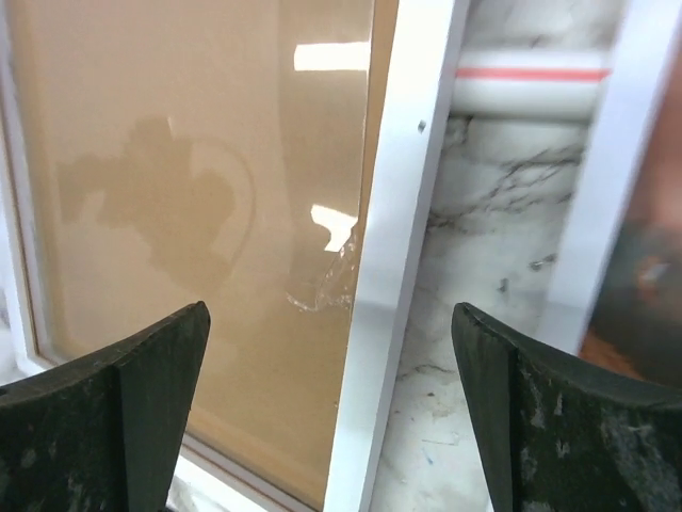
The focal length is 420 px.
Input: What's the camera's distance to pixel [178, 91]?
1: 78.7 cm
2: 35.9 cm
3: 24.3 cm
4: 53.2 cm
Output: 3
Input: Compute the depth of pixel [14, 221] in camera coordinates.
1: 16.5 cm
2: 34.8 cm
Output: 2
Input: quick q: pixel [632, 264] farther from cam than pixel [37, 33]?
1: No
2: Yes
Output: 1
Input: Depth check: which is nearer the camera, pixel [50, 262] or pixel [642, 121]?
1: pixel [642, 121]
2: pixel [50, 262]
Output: 1
